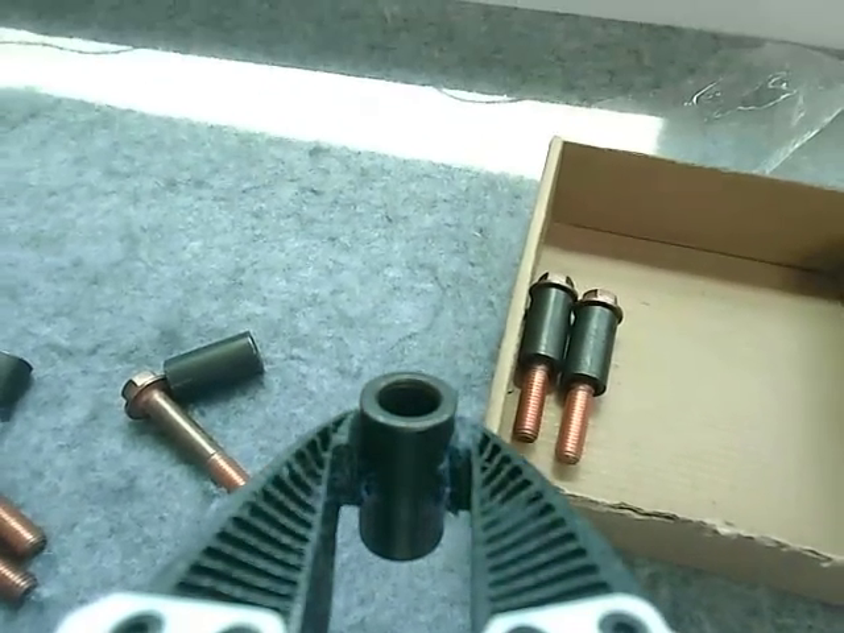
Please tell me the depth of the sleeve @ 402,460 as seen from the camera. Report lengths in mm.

About 111 mm.

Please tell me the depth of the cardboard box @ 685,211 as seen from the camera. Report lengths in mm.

About 272 mm.

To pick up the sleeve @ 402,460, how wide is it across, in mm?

Maybe 17 mm.

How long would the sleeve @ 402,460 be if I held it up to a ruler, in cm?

That's around 3.9 cm.

